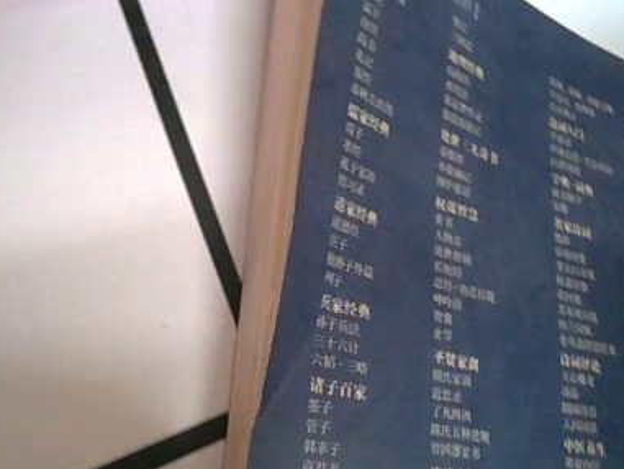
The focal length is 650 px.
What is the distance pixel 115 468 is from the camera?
9.1 centimetres

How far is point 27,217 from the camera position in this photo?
0.095 meters

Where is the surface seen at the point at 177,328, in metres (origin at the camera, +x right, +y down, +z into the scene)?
(-0.022, 0.015, 0.103)

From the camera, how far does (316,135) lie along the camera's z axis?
0.115m

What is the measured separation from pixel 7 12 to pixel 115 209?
0.118 feet

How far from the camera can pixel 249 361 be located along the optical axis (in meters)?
0.102

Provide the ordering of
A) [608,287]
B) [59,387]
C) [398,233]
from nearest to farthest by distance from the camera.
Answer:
[59,387] → [398,233] → [608,287]

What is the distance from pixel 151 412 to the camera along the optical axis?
9.6 centimetres

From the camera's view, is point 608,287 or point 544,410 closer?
point 544,410

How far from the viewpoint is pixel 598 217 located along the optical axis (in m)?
0.154

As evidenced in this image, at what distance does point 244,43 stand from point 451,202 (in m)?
0.050

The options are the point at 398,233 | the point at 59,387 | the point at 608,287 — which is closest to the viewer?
the point at 59,387

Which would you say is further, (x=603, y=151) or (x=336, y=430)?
(x=603, y=151)

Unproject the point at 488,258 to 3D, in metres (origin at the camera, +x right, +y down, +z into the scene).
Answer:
(0.034, 0.005, 0.132)

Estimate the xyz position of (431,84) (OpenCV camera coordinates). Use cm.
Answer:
(2.3, -2.9, 13.5)

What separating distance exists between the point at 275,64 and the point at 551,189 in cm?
6.8

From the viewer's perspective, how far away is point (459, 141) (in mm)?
136

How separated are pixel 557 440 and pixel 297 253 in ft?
0.217

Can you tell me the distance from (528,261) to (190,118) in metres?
0.074

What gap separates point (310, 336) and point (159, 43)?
0.058 metres

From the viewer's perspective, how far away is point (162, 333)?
101mm

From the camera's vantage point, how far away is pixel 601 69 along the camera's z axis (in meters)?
0.172

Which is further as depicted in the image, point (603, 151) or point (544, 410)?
point (603, 151)
